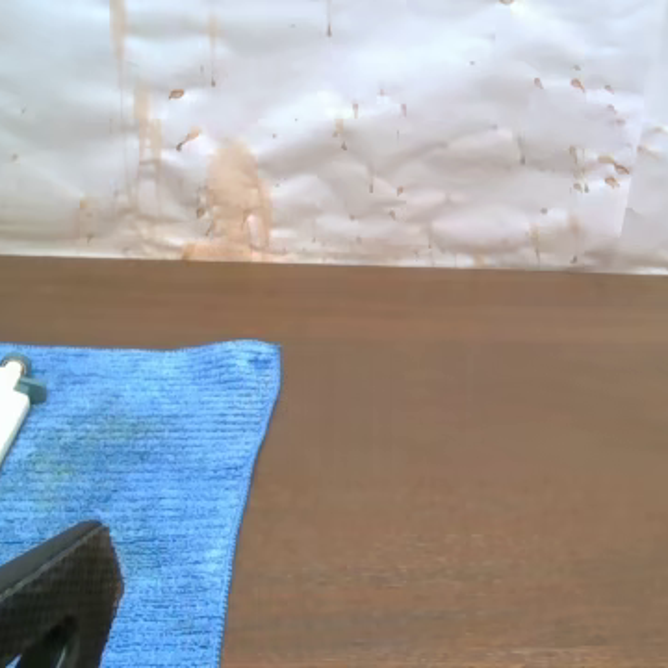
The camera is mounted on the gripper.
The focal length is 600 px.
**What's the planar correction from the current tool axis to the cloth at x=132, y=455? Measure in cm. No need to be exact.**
Left 17 cm; down 15 cm.

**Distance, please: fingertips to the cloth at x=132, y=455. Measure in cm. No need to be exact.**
31 cm.

